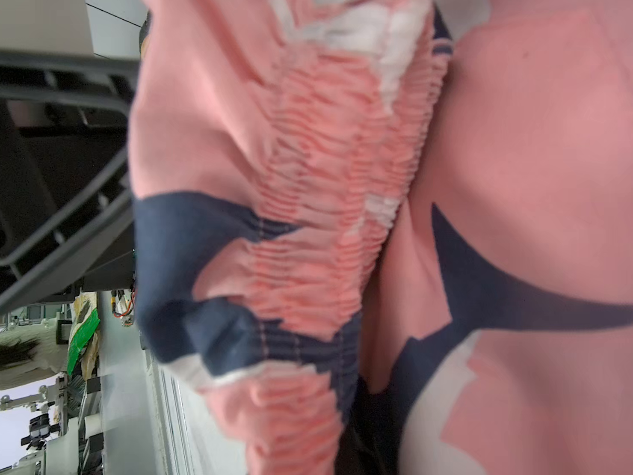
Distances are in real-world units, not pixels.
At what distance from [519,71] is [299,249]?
57mm

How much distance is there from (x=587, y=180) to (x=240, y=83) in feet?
0.213

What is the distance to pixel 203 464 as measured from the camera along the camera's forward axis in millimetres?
217

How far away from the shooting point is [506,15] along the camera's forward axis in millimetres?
62

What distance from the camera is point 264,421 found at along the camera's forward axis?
6.0 centimetres

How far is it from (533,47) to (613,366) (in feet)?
0.196

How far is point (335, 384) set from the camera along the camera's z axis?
0.066 m

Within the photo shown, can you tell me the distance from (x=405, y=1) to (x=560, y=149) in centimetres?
3.9

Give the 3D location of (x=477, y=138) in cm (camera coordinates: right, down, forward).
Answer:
(3.5, -2.0, 6.3)

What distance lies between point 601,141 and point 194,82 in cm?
7.4

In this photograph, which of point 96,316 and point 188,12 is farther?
point 96,316

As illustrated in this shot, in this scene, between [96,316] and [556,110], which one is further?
[96,316]

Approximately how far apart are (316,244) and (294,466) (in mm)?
43

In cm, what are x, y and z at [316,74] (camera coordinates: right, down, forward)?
(0.0, -2.8, 5.4)

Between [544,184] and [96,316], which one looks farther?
[96,316]

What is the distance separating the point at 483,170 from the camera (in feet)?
0.205

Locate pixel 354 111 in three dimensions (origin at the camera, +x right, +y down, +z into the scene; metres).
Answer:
(0.007, -0.023, 0.056)

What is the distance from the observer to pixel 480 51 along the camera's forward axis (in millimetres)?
64

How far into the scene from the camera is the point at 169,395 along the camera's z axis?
0.923 feet

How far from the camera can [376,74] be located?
0.055 meters

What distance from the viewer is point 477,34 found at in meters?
0.065
